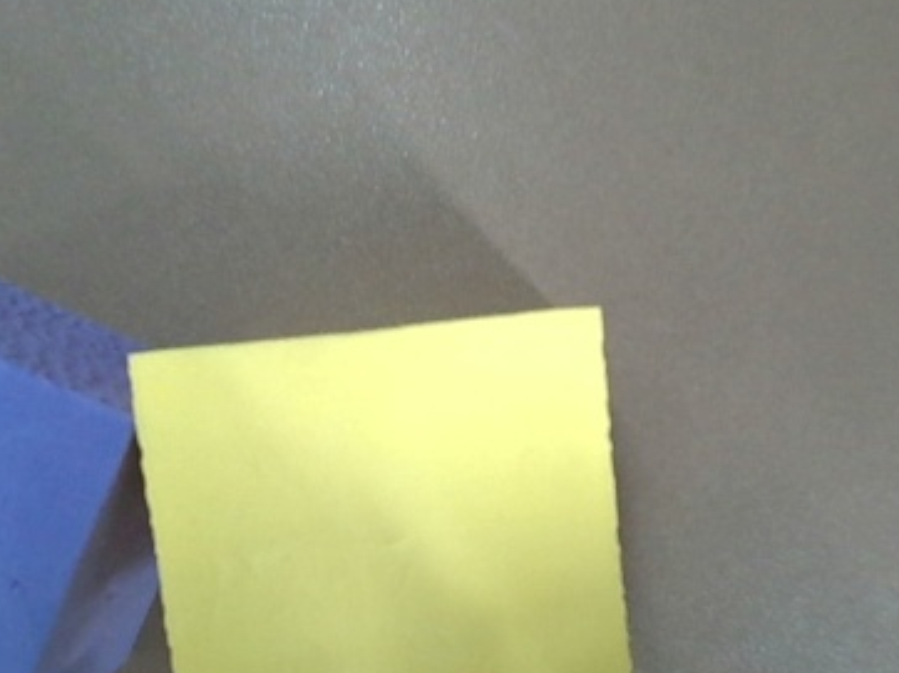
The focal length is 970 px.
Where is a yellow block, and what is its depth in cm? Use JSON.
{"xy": [386, 502], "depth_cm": 12.8}
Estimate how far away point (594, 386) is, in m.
0.125
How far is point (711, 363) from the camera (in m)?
0.185
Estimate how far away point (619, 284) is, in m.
0.183
